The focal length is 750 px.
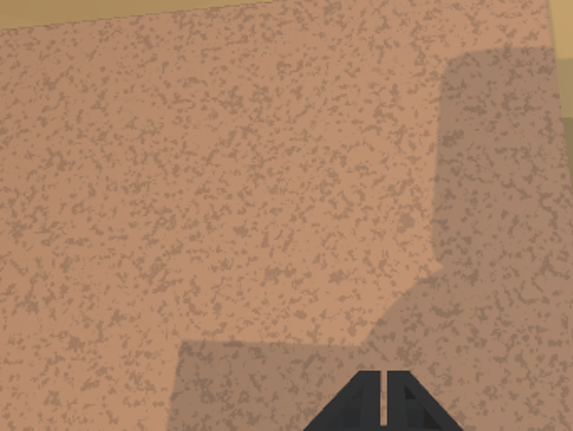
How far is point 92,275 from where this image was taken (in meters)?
0.186

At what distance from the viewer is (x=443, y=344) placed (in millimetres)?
159

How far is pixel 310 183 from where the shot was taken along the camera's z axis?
17.8cm

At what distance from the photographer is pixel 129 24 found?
0.207 meters

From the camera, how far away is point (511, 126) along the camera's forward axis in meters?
0.168

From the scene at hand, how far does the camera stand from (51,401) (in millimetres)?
179
